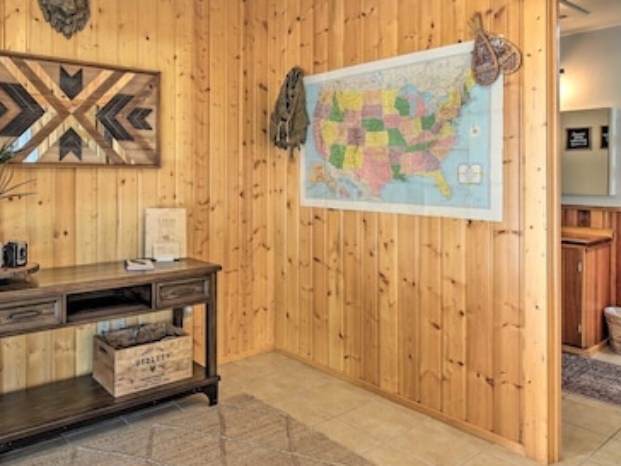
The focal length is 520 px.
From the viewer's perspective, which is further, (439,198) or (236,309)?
(236,309)

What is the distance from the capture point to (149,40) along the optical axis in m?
3.05

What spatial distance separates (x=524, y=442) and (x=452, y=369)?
44 cm

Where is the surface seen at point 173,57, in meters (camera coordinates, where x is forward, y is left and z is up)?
(3.19, 0.90, 1.15)

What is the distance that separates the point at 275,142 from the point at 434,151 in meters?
1.23

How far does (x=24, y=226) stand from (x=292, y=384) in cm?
192

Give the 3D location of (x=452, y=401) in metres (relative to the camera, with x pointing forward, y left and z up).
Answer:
(3.04, -0.73, -0.89)

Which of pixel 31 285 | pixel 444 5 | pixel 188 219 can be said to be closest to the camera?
pixel 31 285

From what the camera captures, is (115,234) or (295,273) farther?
(295,273)

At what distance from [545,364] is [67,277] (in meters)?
2.33

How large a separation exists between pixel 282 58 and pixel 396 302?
188 centimetres

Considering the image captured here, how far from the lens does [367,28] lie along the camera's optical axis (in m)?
3.21

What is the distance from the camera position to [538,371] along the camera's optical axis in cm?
271

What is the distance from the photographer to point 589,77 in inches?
194

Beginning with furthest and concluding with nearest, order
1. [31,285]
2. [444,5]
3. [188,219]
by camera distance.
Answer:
1. [188,219]
2. [444,5]
3. [31,285]

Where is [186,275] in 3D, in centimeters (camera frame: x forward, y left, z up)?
(285, 70, -24)

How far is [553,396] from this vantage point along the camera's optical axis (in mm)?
2691

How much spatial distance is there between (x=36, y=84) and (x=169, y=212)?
3.44 ft

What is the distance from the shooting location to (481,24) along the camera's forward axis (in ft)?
8.96

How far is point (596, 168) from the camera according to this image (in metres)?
4.88

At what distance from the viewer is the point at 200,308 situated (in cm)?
348

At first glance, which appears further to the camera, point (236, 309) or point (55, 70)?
point (236, 309)

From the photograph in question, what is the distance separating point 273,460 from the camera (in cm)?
252
